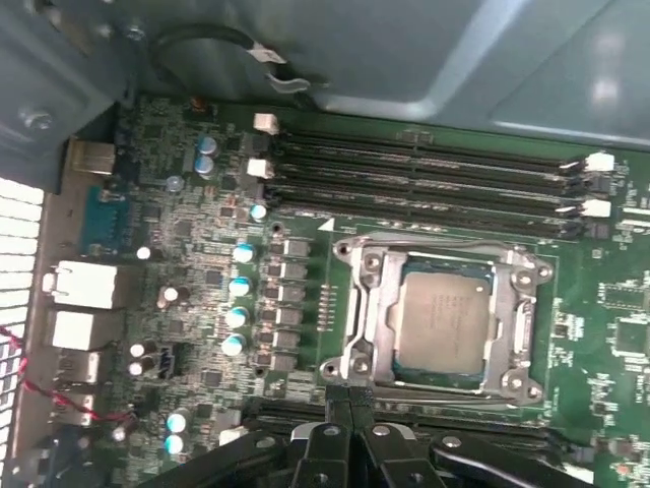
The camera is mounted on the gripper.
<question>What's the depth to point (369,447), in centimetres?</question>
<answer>Looks like 10.6 centimetres.</answer>
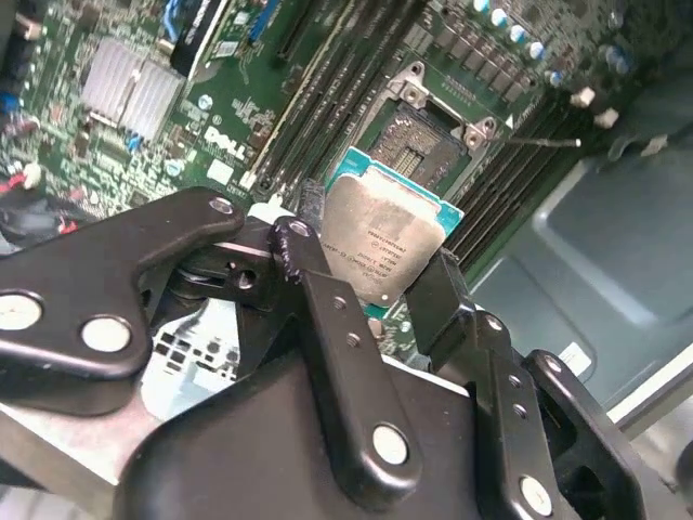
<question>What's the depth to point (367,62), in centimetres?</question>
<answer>Looks like 24.3 centimetres.</answer>
